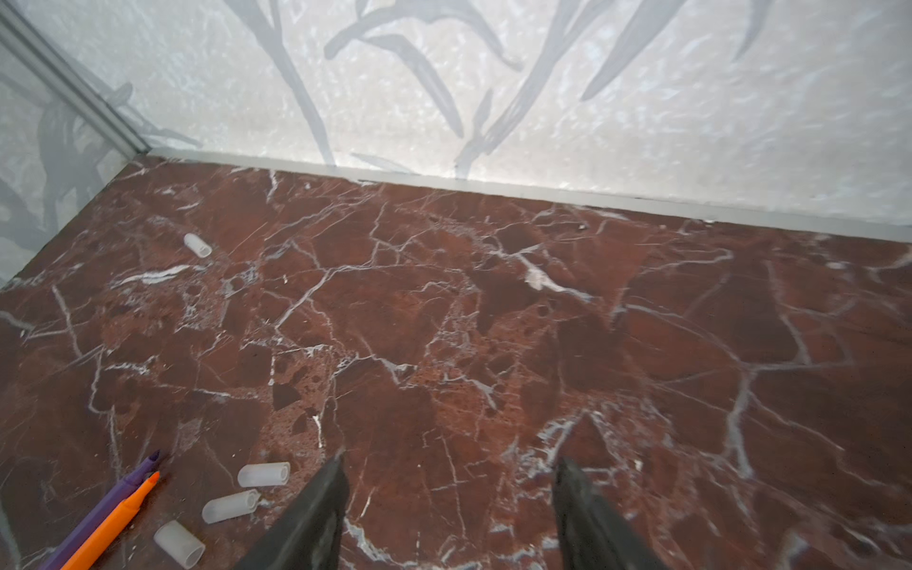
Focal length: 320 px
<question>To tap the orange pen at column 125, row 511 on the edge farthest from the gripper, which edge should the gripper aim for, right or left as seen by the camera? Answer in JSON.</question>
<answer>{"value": "left"}</answer>
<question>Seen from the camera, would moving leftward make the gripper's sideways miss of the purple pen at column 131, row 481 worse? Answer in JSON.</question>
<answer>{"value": "no"}</answer>
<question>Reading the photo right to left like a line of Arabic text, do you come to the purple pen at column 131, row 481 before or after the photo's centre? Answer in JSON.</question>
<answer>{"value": "after"}</answer>
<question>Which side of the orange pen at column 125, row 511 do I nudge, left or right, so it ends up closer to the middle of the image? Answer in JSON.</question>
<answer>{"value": "left"}</answer>
